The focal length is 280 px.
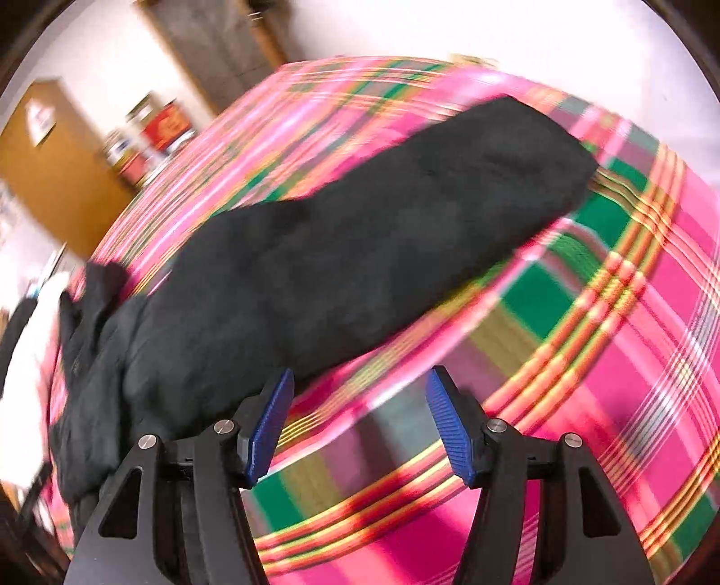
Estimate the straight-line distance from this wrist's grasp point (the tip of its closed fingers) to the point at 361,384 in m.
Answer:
0.026

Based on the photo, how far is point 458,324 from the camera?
0.470ft

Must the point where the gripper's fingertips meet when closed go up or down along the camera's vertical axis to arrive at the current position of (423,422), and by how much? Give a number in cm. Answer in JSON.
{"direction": "down", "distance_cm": 2.5}

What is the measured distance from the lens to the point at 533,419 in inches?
4.13

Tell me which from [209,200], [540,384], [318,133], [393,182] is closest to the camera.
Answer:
[540,384]

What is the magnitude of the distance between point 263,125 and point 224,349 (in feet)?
1.632

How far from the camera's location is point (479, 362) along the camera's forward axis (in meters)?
0.130

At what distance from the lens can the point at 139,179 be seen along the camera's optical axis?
1616 mm

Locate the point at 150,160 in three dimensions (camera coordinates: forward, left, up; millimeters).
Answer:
(1614, 1751, 1193)

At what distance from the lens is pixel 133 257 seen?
456 millimetres

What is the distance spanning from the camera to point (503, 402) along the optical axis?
0.115 metres

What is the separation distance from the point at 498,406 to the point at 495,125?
197 mm

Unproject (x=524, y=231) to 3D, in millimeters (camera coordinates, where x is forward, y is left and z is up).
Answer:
(139, -100, 42)

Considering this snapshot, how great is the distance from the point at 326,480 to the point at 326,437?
27 mm

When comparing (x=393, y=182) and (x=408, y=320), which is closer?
(x=408, y=320)

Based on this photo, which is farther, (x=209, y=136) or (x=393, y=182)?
(x=209, y=136)

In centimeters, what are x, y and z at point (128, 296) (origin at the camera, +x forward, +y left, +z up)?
(36.5, 40.3, 0.9)

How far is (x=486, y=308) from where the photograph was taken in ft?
0.458

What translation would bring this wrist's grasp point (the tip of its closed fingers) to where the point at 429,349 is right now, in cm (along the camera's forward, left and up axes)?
(1.6, -3.8, 1.0)

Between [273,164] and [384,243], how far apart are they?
257 mm

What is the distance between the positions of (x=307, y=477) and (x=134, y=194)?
2.557 meters

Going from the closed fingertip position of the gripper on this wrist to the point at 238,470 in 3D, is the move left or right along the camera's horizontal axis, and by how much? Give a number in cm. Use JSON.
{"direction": "left", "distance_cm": 3.4}

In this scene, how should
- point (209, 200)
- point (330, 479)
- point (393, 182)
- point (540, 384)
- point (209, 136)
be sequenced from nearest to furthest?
point (540, 384)
point (330, 479)
point (393, 182)
point (209, 200)
point (209, 136)

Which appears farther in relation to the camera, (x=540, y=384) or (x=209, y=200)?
(x=209, y=200)

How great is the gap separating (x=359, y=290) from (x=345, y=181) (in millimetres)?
99

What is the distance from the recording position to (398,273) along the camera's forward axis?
0.156 meters

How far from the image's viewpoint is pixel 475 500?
0.324 feet
